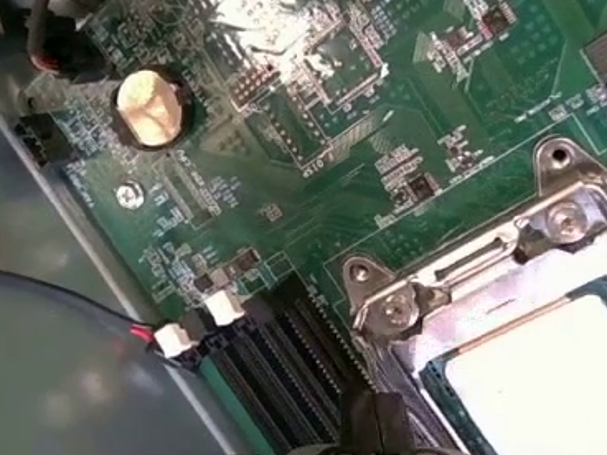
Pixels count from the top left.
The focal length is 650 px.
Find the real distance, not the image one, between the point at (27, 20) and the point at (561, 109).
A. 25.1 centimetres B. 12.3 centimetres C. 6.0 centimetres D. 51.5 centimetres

B. 12.3 centimetres

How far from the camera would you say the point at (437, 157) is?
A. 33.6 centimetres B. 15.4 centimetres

B. 15.4 centimetres

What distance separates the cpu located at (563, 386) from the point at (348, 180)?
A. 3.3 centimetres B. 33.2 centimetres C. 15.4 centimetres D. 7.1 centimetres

D. 7.1 centimetres

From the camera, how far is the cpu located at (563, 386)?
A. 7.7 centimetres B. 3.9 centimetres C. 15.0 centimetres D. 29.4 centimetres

C. 15.0 centimetres

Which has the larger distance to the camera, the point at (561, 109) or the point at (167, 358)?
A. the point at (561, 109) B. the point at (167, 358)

B. the point at (167, 358)

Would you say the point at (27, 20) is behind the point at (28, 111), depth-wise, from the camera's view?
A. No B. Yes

A. No

